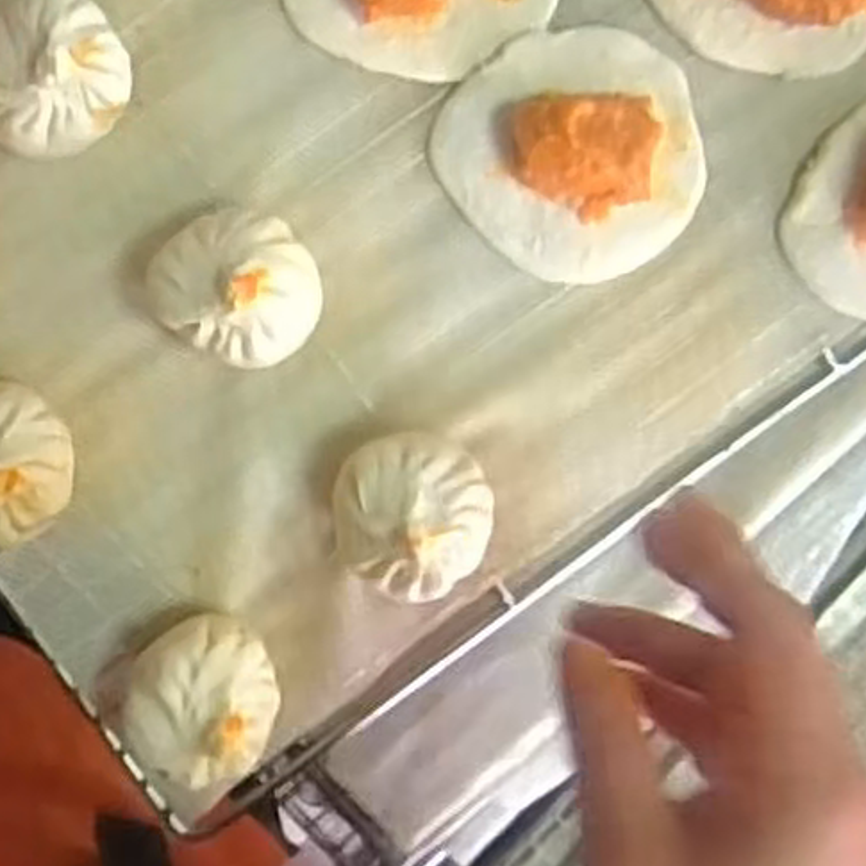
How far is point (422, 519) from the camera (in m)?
0.410
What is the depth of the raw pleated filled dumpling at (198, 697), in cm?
43.9
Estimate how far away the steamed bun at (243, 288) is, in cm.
43.1
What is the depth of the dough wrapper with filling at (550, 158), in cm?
43.6
